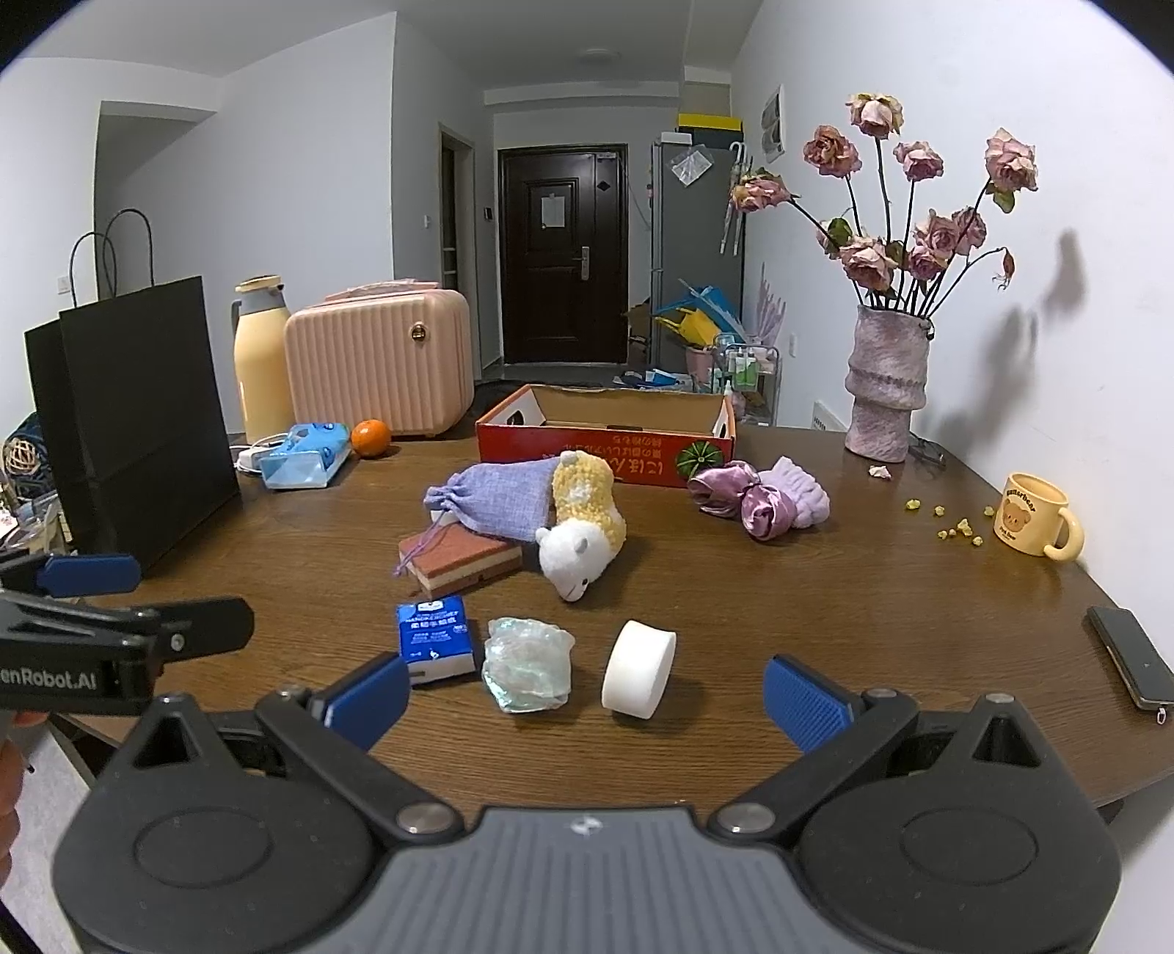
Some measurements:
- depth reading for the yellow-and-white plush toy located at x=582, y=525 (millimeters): 470
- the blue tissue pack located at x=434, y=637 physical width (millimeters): 55
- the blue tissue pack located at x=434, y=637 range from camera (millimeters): 388
